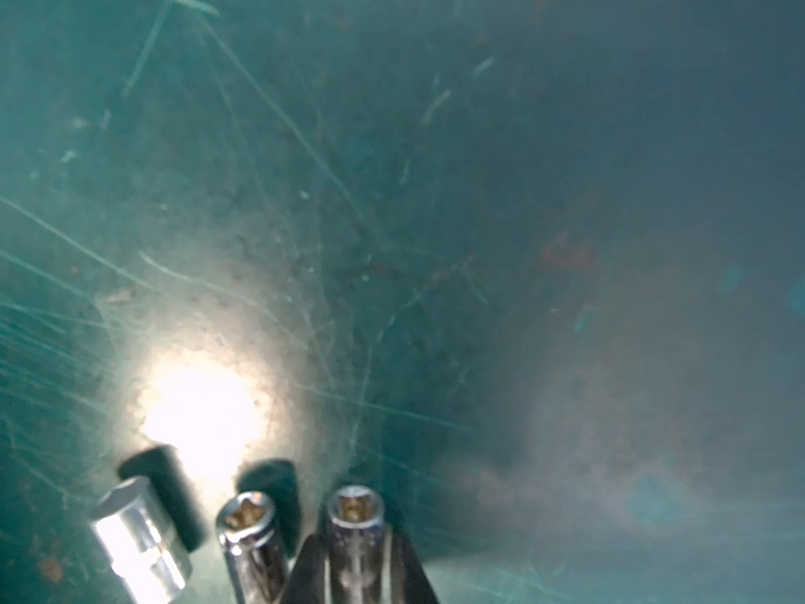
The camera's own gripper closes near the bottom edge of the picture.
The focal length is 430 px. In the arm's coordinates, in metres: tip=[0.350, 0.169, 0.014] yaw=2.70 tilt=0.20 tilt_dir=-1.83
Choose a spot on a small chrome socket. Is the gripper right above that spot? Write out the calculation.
Small chrome socket: at (249, 536)
Going straight down, the gripper lands at: (347, 577)
Offset right in the image ≈ -0.019 m
Offset up in the image ≈ 0.017 m
Image right, in the arm's axes = (cos(yaw), sin(yaw)) = (cos(2.70), sin(2.70)) = (-0.904, 0.427)
Image up, in the arm's axes = (-sin(yaw), cos(yaw)) = (-0.427, -0.904)
Move = offset right × image right + offset up × image up = -0.019 × (-0.904, 0.427) + 0.017 × (-0.427, -0.904) = (0.010, -0.023) m
Target = tip + move = (0.350, 0.169) + (0.010, -0.023) = (0.360, 0.146) m
Distance to move = √(0.010² + (-0.023)²) = 0.025 m
Lined up (within 0.02 m)? 0.025 ≥ 0.02, so no
